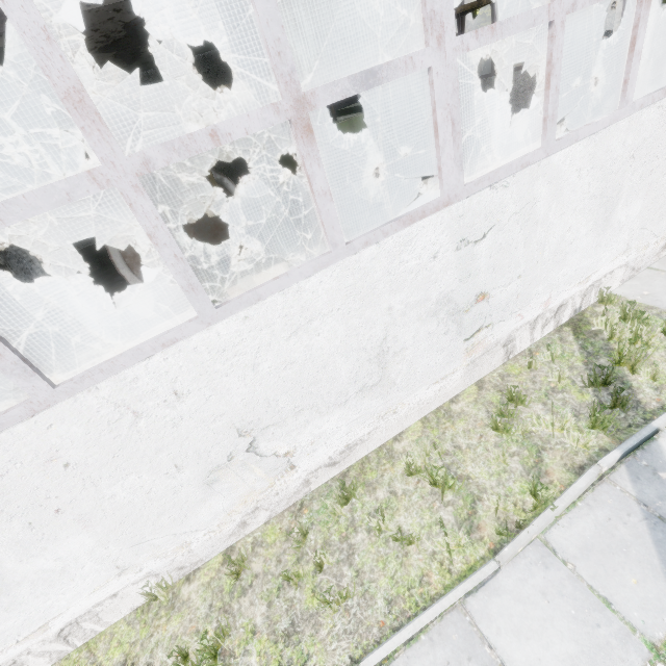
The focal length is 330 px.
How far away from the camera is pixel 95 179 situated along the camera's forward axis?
2.09 meters

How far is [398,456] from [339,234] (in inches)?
116

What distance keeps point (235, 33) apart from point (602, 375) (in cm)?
1876

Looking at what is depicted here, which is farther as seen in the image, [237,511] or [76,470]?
[237,511]

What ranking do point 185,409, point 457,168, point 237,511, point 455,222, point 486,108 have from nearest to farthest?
point 185,409 → point 457,168 → point 455,222 → point 237,511 → point 486,108

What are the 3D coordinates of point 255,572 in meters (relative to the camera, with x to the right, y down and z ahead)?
(-0.87, 2.70, 3.74)

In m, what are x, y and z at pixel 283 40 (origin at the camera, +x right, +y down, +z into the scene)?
(-0.33, -1.95, 2.21)

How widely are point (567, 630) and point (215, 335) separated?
376 cm

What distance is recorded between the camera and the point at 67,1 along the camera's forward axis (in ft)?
23.4

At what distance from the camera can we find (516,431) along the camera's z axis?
4.03 m

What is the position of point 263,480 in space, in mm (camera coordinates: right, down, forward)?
(-799, 1700, 3844)

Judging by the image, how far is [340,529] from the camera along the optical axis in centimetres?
385

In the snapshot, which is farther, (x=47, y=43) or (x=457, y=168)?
(x=457, y=168)

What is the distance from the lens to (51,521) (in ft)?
9.52

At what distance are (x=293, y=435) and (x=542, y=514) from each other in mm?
2622

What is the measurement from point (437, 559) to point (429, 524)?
328 millimetres

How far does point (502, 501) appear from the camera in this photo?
3414 millimetres

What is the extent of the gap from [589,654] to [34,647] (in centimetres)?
515

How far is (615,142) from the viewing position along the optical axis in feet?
13.3

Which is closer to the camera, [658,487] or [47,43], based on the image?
[47,43]

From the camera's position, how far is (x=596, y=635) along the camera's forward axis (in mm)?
2635

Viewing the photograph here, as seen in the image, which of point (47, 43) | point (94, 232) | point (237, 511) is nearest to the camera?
point (47, 43)

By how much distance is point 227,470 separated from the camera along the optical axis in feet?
11.6
